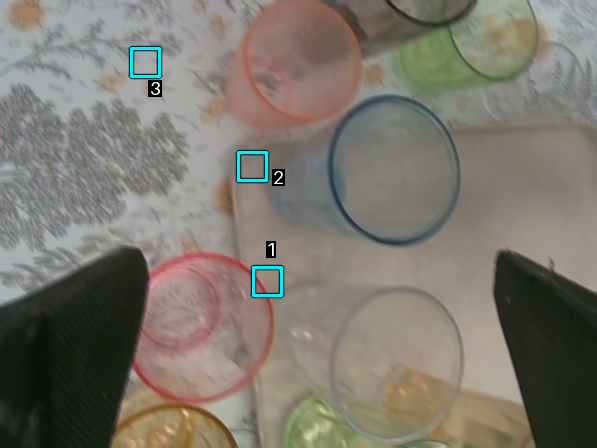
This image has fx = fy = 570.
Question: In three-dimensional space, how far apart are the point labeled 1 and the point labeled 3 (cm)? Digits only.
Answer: 18.2

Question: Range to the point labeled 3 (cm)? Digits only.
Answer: 39.9

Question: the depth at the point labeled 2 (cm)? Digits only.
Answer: 42.4

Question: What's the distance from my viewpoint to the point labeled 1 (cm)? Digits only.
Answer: 42.7

